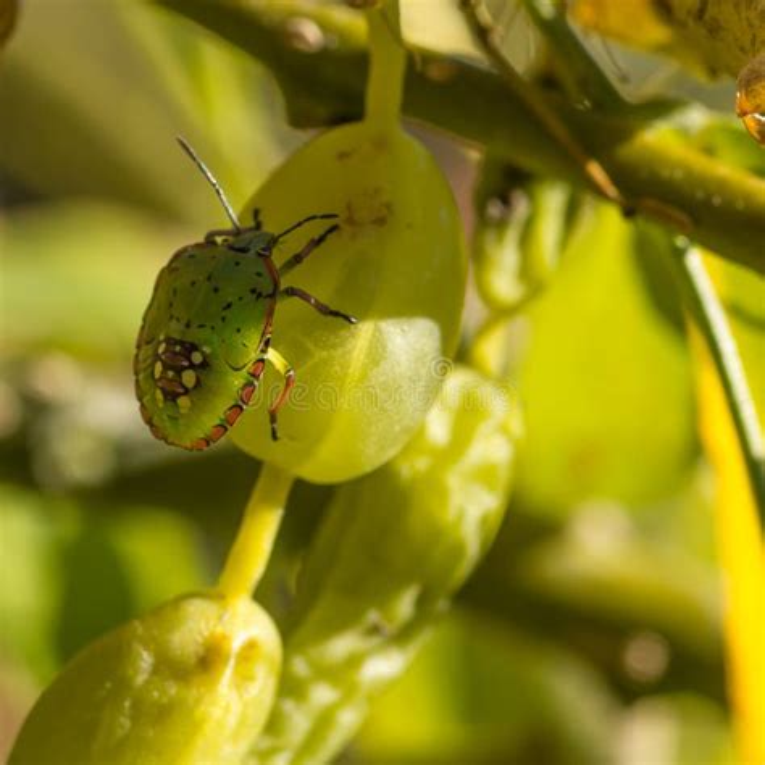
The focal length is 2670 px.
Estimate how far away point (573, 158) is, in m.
0.137
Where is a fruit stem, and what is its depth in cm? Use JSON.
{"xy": [255, 533], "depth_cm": 13.4}
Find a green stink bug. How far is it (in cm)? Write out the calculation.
Location: (215, 328)
Edges: (173, 444), (257, 212)
Span in pixels = √((257 - 173)² + (444 - 212)²) = 247 px
True span ≈ 1.2 cm
Distance from the camera = focal length · true span / span in pixels = 2670 · 1.2 / 247 = 13.0 cm
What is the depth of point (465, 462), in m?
0.142
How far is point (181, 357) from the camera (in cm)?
12.8
